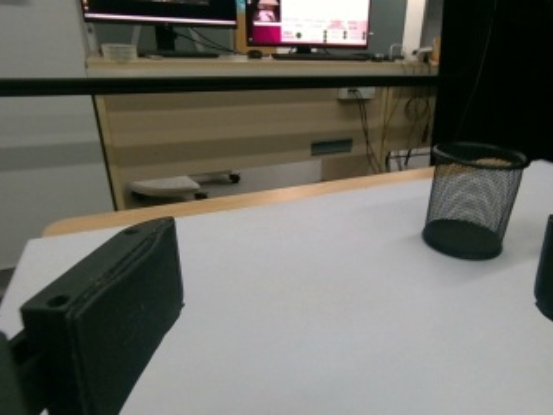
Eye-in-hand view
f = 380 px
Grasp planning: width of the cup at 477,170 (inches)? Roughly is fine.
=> 3 in
